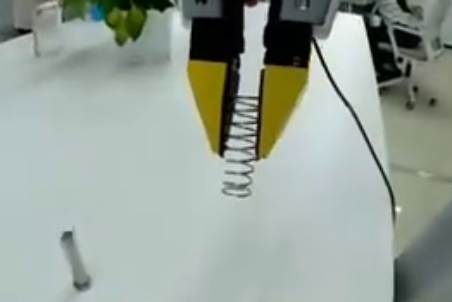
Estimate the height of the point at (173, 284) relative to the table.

0.0 inches

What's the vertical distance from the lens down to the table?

9.6 inches

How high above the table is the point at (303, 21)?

8.4 inches

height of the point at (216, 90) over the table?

7.0 inches

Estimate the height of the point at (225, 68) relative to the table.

7.4 inches

